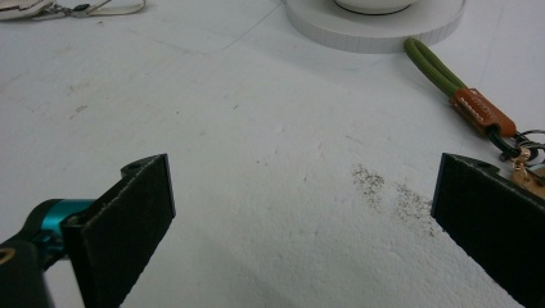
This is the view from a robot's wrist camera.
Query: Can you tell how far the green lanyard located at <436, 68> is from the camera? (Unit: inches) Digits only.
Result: 8.3
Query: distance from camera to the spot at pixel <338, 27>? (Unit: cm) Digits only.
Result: 23.6
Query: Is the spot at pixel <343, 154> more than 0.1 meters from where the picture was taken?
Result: yes
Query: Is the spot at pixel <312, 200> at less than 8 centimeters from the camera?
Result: no
